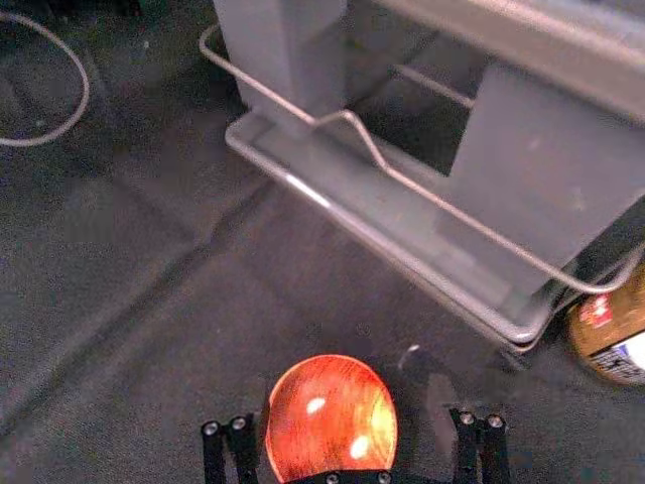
[request] how far is it the surface at (563, 463) to the surface at (465, 263)
A: 19.8 cm
B: 11.1 cm
C: 35.5 cm
[reply] B
[request] Say the depth of the surface at (585, 365).
A: 39.1 cm
B: 21.2 cm
[reply] B
[request] Is the surface at (465, 263) less than 40 cm out from the lens?
A: No
B: Yes
[reply] B
[request] Report the point-to-point distance between the surface at (461, 356) and the surface at (179, 105).
A: 3.0 cm
B: 27.6 cm
C: 13.1 cm
D: 6.2 cm
[reply] B
[request] What is the distance between the camera and the surface at (179, 105)?
A: 31.7 cm
B: 20.8 cm
C: 13.7 cm
[reply] A
[request] Which is nearer to the camera, would you say: the surface at (361, 326) or the surface at (357, 387)?
A: the surface at (357, 387)
B: the surface at (361, 326)
[reply] A
[request] Guess how far the surface at (563, 463) is from the lens.
A: 36.0 cm
B: 19.7 cm
[reply] B
[request] How far do you reckon the surface at (361, 326) is from the surface at (357, 387)?
A: 5.1 cm
B: 9.8 cm
C: 18.7 cm
D: 35.9 cm
[reply] A
